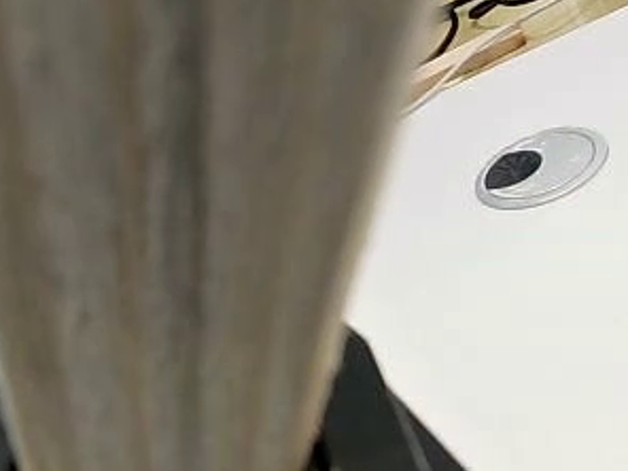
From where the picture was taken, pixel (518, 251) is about 31 cm away.
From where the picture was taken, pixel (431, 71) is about 50 cm away.
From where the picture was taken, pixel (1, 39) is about 4 cm away.
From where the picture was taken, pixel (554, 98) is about 39 cm away.
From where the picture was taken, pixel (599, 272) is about 28 cm away.
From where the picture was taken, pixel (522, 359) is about 26 cm away.
